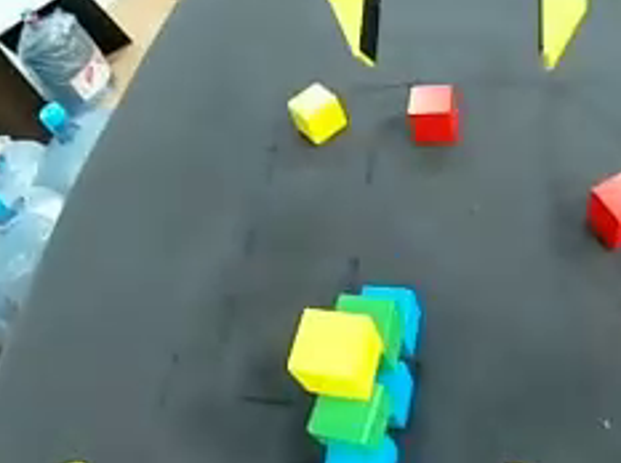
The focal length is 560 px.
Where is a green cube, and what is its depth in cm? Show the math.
Position in the image: (339, 419)
Opposite edges: (313, 415), (387, 415)
Size in pixels = 387 − 313 = 74 px
Actual size ≈ 3.5 cm
Distance from the camera = focal length × actual size / size in pixels = 560 × 3.5 / 74 = 26.5 cm
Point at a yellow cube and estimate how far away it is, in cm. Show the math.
Position in the image: (334, 352)
Opposite edges: (290, 347), (380, 360)
Size in pixels = √((380 − 290)² + (360 − 347)²) = 91 px
Actual size ≈ 4.0 cm
Distance from the camera = focal length × actual size / size in pixels = 560 × 4.0 / 91 = 24.6 cm
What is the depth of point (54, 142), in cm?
129.6
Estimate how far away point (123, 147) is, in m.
0.53
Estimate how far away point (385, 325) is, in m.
0.27
